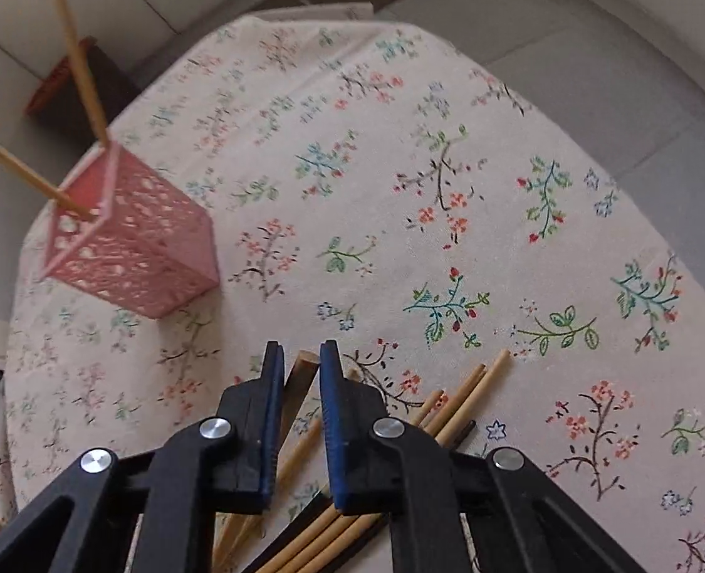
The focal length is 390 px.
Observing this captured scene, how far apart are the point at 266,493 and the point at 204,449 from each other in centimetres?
1.5

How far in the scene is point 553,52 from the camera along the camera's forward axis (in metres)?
0.51

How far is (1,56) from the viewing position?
0.58 metres

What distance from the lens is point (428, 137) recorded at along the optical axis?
9.07 inches

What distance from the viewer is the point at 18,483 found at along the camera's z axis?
0.877ft

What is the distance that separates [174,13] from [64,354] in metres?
0.99

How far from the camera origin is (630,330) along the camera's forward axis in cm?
15.4

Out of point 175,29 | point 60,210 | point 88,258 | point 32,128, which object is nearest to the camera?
point 88,258

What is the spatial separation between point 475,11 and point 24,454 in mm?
1011

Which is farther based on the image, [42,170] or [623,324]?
[42,170]

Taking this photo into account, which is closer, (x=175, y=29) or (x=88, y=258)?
(x=88, y=258)

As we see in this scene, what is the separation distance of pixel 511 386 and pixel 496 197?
101 mm

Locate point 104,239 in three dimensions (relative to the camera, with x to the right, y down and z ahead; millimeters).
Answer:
(-131, -24, 173)

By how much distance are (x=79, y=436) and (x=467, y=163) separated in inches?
14.52

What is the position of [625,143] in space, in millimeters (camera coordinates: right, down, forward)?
(404, -193, 429)

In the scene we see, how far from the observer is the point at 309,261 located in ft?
0.76

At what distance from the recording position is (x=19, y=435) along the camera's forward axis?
291 millimetres

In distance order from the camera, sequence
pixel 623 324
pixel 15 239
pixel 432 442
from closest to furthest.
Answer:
pixel 432 442 → pixel 623 324 → pixel 15 239

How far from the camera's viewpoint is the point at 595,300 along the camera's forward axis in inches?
6.53

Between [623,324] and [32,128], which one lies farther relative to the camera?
[32,128]

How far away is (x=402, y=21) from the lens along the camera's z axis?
0.66m

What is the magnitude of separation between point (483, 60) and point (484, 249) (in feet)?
1.77

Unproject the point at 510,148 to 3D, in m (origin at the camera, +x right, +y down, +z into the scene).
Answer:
(0.097, -0.080, 0.208)
